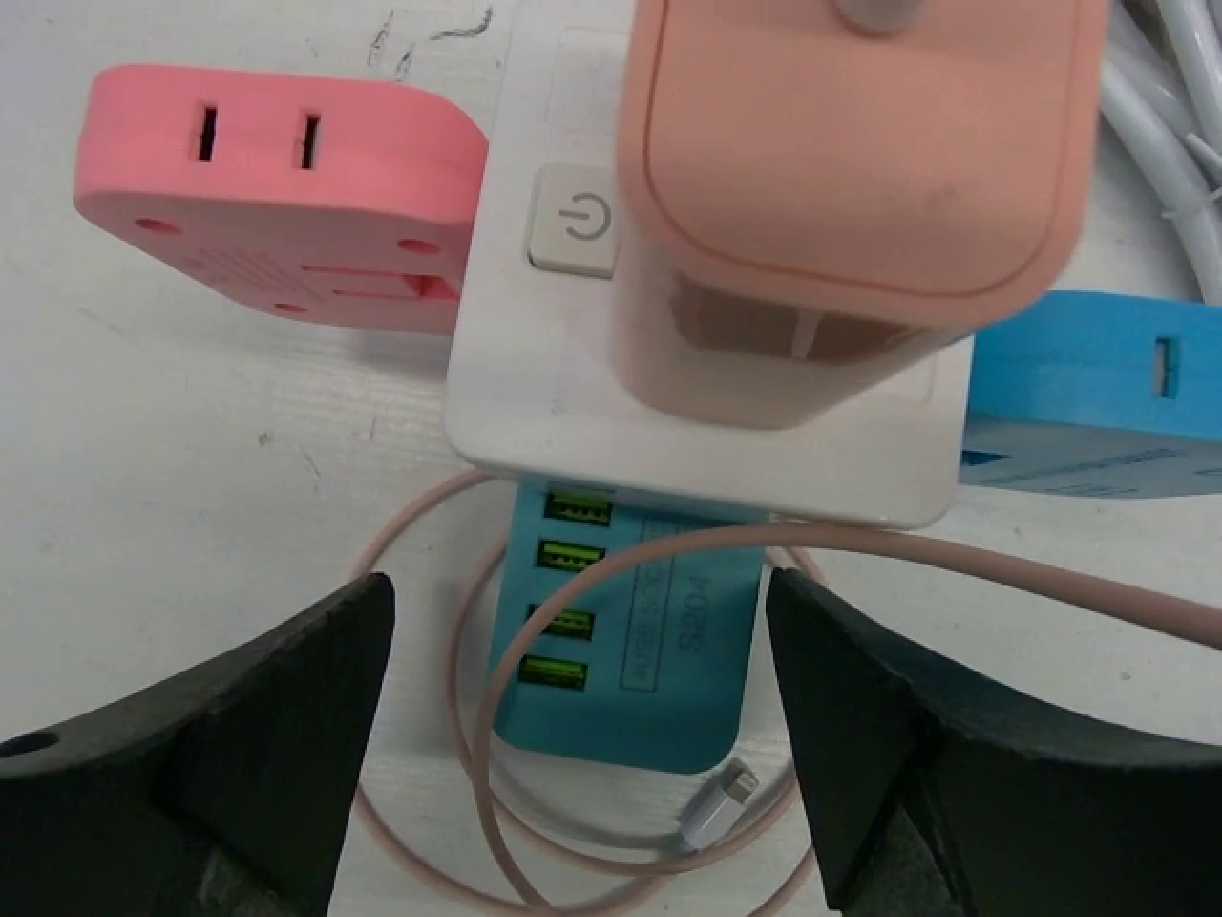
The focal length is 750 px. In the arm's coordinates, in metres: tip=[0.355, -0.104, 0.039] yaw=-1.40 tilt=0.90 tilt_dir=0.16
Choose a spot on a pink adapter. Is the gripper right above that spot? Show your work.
Pink adapter: pixel (268, 172)
Going straight down, the gripper lands at: (582, 587)
Offset right in the picture ≈ -0.037 m
Offset up in the picture ≈ 0.056 m
Picture right, in the arm's axes = (cos(yaw), sin(yaw)) = (cos(-1.40), sin(-1.40)) = (0.170, -0.985)
Picture up, in the arm's axes = (-sin(yaw), cos(yaw)) = (0.985, 0.170)
Move = offset right × picture right + offset up × picture up = -0.037 × (0.170, -0.985) + 0.056 × (0.985, 0.170) = (0.049, 0.046) m
Goal = tip + move = (0.355, -0.104) + (0.049, 0.046) = (0.404, -0.058) m
Length of the move = √(0.049² + 0.046²) = 0.067 m
Lined up (within 0.02 m)? 0.067 ≥ 0.02, so no
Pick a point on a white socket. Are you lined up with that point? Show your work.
White socket: pixel (554, 363)
Going straight down, the gripper lands at: (582, 587)
Offset right in the picture ≈ -0.001 m
Offset up in the picture ≈ 0.032 m
Picture right, in the arm's axes = (cos(yaw), sin(yaw)) = (cos(-1.40), sin(-1.40)) = (0.170, -0.985)
Picture up, in the arm's axes = (-sin(yaw), cos(yaw)) = (0.985, 0.170)
Move = offset right × picture right + offset up × picture up = -0.001 × (0.170, -0.985) + 0.032 × (0.985, 0.170) = (0.031, 0.006) m
Goal = tip + move = (0.355, -0.104) + (0.031, 0.006) = (0.386, -0.098) m
Length of the move = √(0.031² + 0.006²) = 0.032 m
Lined up (within 0.02 m)? 0.032 ≥ 0.02, so no
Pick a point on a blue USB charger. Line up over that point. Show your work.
Blue USB charger: pixel (631, 660)
Going straight down, the gripper lands at: (582, 587)
Offset right in the picture ≈ 0.010 m
Offset up in the picture ≈ -0.013 m
Picture right, in the arm's axes = (cos(yaw), sin(yaw)) = (cos(-1.40), sin(-1.40)) = (0.170, -0.985)
Picture up, in the arm's axes = (-sin(yaw), cos(yaw)) = (0.985, 0.170)
Move = offset right × picture right + offset up × picture up = 0.010 × (0.170, -0.985) + (-0.013) × (0.985, 0.170) = (-0.011, -0.012) m
Goal = tip + move = (0.355, -0.104) + (-0.011, -0.012) = (0.344, -0.116) m
Length of the move = √((-0.011)² + (-0.012)²) = 0.016 m
Lined up already (within 0.02 m)? 0.016 < 0.02, so yes
